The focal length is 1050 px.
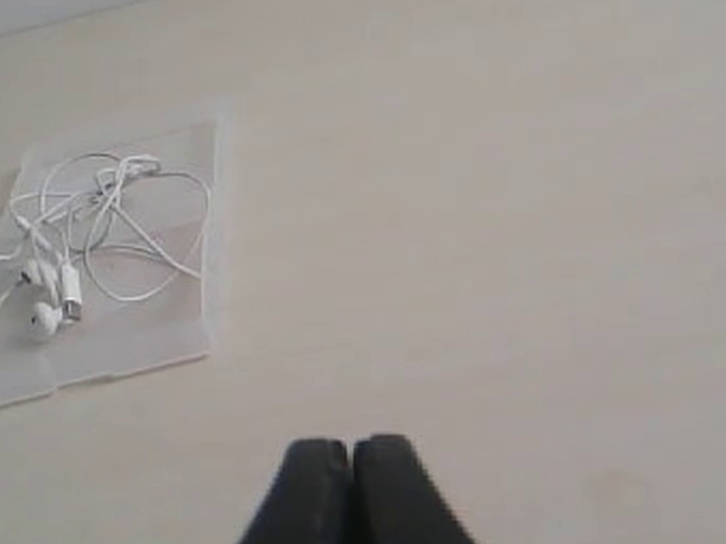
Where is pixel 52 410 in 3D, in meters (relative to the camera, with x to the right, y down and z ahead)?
(-0.121, 0.054, 0.412)

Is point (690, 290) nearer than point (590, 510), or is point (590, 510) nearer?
point (590, 510)

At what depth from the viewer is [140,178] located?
1.721ft

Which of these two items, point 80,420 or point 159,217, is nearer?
point 80,420

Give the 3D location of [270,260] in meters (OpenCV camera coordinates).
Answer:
(-0.039, -0.005, 0.450)

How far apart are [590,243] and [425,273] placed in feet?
0.211

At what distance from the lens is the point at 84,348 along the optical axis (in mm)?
434

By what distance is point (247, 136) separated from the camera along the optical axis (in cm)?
53.4

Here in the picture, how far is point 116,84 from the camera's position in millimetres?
616

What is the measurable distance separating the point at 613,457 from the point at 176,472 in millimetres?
148

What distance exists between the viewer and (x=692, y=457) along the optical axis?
325 millimetres

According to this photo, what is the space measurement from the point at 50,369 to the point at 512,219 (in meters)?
0.198

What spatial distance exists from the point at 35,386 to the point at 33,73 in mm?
298

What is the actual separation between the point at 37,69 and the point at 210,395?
1.151 feet

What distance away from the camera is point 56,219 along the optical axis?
1.674 feet

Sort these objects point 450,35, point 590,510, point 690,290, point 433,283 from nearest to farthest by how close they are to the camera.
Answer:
point 590,510 < point 690,290 < point 433,283 < point 450,35

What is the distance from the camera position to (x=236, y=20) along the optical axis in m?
0.642

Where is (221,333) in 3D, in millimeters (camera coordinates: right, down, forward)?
(-56, 24, 421)

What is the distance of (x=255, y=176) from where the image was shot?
50.3 centimetres

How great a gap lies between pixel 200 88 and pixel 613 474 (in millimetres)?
348

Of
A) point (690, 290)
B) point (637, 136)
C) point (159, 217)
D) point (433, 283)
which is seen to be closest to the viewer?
point (690, 290)

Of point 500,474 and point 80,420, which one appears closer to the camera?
point 500,474

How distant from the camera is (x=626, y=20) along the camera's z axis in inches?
20.79
